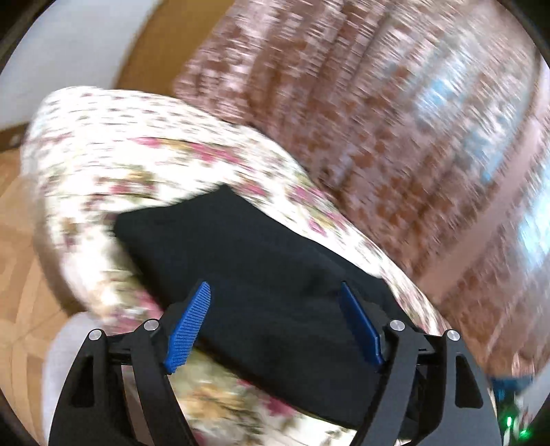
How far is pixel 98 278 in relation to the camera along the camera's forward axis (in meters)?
0.12

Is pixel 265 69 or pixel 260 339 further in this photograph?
pixel 265 69

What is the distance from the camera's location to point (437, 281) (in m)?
0.53

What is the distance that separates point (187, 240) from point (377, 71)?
2.007ft

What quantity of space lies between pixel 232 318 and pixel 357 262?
1.078 ft

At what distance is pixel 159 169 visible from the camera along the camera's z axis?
240 millimetres

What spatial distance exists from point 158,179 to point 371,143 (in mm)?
526

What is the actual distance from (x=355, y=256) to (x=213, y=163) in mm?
344

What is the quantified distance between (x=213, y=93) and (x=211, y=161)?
0.37m

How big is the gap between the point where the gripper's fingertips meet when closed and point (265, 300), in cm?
6.1

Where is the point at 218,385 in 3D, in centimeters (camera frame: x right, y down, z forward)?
(-4.1, 11.3, 11.9)

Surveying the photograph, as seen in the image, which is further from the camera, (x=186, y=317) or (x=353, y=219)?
(x=353, y=219)

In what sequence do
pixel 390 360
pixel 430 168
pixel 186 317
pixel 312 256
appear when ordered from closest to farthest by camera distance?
pixel 390 360 < pixel 186 317 < pixel 312 256 < pixel 430 168

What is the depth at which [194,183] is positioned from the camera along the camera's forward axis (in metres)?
0.28

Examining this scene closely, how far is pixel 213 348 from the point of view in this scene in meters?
0.13

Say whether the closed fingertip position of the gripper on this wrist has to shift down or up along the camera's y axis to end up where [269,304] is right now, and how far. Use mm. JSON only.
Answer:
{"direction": "down", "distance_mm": 33}

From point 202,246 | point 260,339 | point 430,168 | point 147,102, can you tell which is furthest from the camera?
point 430,168

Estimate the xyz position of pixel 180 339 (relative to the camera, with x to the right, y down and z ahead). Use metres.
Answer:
(-0.038, 0.045, 0.072)

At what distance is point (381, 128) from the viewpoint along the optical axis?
0.48 meters

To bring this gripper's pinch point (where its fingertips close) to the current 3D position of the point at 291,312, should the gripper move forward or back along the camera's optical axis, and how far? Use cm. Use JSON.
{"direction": "forward", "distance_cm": 5.5}

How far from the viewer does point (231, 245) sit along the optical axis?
0.682 feet

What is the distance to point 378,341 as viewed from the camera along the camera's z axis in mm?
65

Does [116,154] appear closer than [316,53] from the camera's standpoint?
Yes

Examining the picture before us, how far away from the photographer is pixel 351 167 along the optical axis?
565mm

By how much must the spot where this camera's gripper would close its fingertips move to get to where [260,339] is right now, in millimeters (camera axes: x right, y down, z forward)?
(-11, 53, 22)

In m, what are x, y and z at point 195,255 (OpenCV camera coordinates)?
(-0.070, 0.023, 0.177)

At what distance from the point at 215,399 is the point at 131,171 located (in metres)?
0.25
